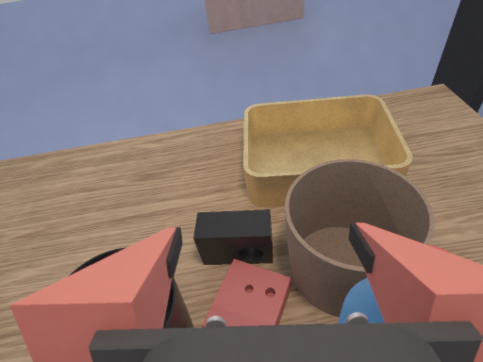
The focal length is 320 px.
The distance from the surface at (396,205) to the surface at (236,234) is 0.161 m.
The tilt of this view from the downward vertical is 44°.
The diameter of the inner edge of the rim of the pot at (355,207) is 0.114 m.
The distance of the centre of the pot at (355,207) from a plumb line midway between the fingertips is 0.121 m.
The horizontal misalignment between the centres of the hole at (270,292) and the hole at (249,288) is 0.021 m.
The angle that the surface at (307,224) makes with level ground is 86°.
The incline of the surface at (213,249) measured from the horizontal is 90°.
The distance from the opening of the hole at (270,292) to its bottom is 0.012 m.
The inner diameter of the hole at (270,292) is 0.010 m.
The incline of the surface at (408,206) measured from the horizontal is 88°.
